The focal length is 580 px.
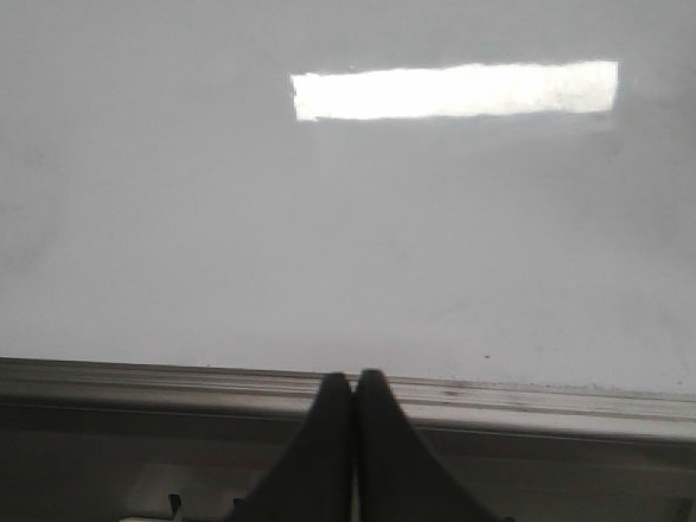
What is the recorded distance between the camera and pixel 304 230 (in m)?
0.28

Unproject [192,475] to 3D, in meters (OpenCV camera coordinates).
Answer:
(-0.090, 0.123, 0.339)

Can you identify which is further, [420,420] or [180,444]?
[180,444]

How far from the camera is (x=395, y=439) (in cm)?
8.6

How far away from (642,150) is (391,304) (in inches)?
5.33

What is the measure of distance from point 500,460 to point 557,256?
0.314 feet

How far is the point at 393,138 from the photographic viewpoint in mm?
282

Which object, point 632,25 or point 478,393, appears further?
point 632,25

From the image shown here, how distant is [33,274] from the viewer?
0.945 ft

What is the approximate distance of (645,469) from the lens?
25.5 centimetres

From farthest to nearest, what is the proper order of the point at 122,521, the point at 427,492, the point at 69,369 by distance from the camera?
the point at 122,521 > the point at 69,369 > the point at 427,492

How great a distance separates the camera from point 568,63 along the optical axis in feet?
0.92

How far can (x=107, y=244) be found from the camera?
0.29 metres

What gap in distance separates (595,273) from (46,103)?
28.5 centimetres

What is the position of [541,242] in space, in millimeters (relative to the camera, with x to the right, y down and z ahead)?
(88, -8, 265)

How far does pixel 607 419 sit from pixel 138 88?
27.3 cm

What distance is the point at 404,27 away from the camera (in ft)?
0.96

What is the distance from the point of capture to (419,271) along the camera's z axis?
0.27m

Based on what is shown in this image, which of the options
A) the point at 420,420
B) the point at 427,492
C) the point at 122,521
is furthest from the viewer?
the point at 122,521

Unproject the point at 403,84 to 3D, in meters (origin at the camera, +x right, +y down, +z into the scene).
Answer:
(0.028, -0.087, 0.286)

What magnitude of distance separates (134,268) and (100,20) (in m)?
0.14

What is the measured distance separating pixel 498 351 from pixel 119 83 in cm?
23.2

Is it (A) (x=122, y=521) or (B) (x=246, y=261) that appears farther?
(A) (x=122, y=521)
